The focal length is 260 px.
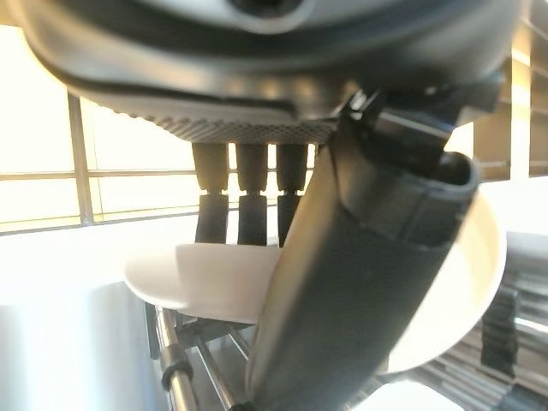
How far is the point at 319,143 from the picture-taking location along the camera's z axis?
0.087 m

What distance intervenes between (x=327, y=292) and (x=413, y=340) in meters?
0.079

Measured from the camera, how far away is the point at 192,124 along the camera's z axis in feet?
0.235

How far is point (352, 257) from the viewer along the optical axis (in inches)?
2.41

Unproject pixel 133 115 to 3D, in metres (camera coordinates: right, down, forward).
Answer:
(-0.037, -0.025, 0.065)

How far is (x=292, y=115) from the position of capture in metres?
0.058

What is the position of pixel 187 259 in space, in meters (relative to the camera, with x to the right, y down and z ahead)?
(-0.035, 0.015, 0.095)

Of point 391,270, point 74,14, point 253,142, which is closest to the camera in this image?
point 74,14

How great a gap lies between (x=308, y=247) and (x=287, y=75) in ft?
0.127

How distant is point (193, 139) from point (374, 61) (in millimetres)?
60

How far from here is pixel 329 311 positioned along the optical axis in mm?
68

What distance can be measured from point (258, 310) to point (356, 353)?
0.109ft

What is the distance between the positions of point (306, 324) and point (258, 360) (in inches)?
1.12

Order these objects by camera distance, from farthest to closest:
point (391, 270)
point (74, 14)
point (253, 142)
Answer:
1. point (253, 142)
2. point (391, 270)
3. point (74, 14)

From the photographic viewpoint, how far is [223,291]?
9.0 cm

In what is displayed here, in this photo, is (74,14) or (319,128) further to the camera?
(319,128)

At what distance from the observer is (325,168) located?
6.2 cm

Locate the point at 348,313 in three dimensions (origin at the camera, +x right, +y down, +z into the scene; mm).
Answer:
(17, 25, 68)

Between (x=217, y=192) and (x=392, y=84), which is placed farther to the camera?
(x=217, y=192)

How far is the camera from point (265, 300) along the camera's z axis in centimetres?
8.3

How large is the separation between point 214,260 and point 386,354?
6.3 centimetres

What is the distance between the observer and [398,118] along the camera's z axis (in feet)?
0.174

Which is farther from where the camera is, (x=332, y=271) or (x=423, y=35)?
(x=332, y=271)
